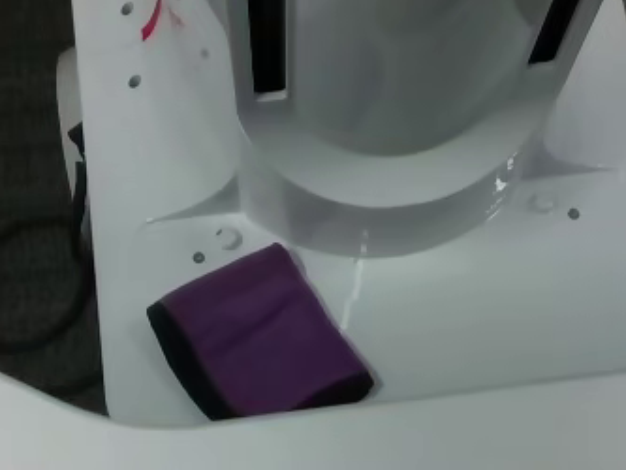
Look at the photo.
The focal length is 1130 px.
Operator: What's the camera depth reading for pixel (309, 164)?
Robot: Approximately 27 inches
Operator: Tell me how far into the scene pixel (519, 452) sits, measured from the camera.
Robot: Approximately 8 inches
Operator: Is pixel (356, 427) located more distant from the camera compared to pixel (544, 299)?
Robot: No
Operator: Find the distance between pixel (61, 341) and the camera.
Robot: Approximately 40 inches
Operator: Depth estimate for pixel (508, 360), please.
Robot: Approximately 30 inches
